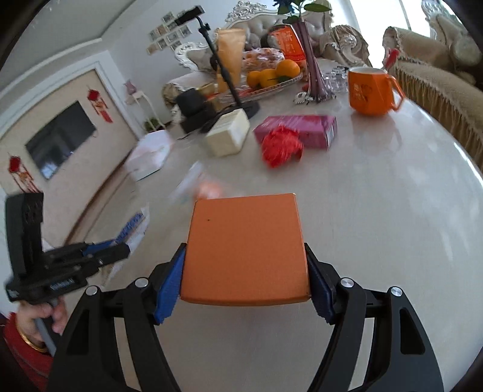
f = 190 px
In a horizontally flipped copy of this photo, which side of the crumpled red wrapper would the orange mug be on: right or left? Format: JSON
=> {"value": "left"}
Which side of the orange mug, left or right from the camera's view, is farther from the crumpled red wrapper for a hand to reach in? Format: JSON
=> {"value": "right"}
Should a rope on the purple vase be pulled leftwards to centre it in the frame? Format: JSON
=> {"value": "yes"}
